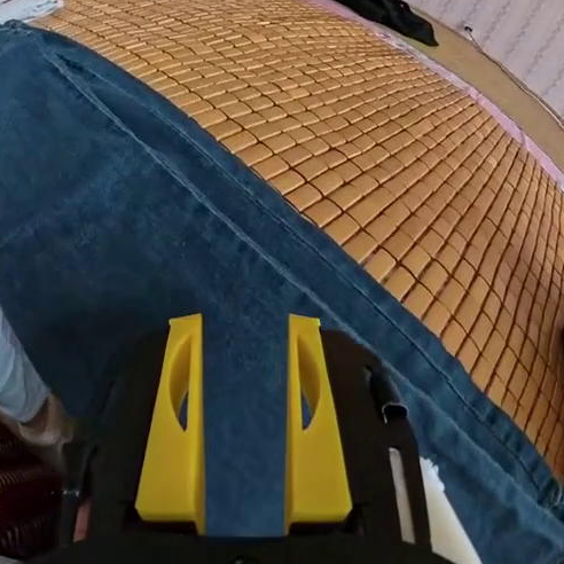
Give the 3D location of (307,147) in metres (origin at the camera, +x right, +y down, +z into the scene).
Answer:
(0.034, -0.168, 0.388)

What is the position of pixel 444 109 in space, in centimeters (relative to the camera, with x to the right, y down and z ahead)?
(35.2, -37.5, 60.4)

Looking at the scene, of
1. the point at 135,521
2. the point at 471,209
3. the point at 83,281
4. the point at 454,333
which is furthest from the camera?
the point at 471,209

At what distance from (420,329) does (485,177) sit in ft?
1.282

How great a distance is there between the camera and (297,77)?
1.581 feet

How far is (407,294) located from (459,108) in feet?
1.986

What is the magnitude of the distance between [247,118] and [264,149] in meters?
0.062

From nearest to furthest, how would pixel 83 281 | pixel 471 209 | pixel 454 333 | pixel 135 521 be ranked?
pixel 135 521, pixel 83 281, pixel 454 333, pixel 471 209

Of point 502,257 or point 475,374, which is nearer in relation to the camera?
point 475,374

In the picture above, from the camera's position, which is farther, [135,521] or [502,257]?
[502,257]

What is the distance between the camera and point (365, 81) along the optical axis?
548 millimetres

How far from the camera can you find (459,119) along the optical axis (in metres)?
0.602

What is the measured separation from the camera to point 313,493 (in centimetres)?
5.8

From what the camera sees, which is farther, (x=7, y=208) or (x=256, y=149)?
(x=256, y=149)

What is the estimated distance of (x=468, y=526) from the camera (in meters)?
0.226

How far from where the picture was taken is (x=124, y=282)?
0.237 m

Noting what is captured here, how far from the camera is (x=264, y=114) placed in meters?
0.398

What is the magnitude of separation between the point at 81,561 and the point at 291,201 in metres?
0.327

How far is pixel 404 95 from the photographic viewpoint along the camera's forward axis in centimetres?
57.1

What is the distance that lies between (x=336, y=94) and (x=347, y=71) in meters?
0.122

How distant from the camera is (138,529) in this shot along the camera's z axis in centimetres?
4.8

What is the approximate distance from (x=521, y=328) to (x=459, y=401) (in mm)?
174

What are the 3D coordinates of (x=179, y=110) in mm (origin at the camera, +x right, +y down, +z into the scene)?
(-120, -213, 356)
